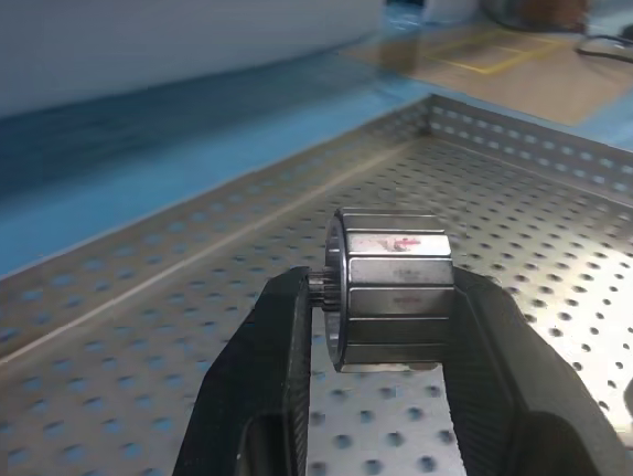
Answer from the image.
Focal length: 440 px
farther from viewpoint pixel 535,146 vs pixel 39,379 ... Pixel 535,146.
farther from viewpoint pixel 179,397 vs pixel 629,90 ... Pixel 629,90.
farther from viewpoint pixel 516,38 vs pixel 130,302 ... Pixel 516,38.
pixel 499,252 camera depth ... 26.7 cm.
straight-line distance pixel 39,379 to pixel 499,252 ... 25.3 cm.
